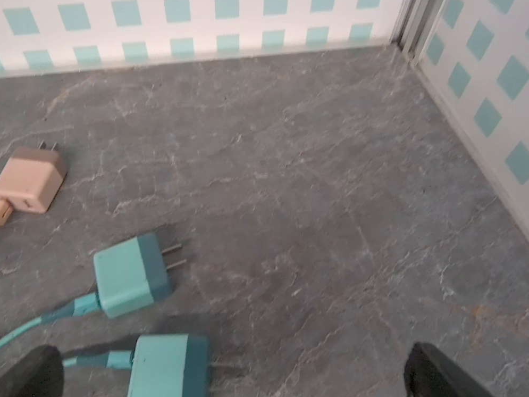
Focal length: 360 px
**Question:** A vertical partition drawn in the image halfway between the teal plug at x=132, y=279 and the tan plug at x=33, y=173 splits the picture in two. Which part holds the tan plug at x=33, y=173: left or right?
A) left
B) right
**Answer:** A) left

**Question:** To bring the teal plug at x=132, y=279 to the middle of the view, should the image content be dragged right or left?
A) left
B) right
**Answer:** B) right

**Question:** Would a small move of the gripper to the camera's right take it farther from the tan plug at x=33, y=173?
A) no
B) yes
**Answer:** B) yes

